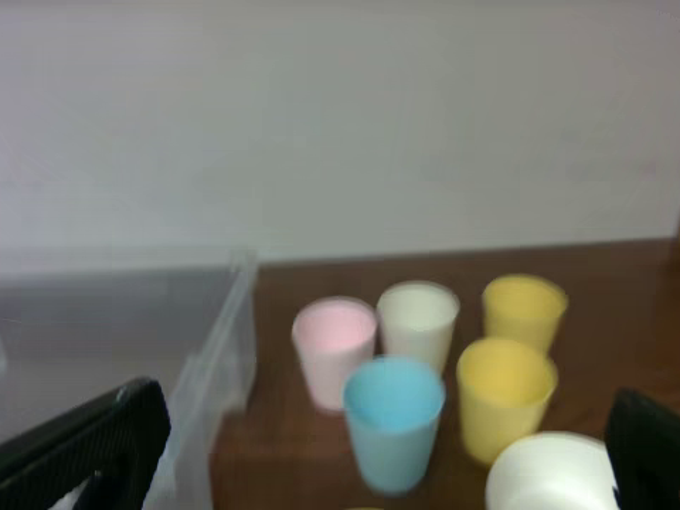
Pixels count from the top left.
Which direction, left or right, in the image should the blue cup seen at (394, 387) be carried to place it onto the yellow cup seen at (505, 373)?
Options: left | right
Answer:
right
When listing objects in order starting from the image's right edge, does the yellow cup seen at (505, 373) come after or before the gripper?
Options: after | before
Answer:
before
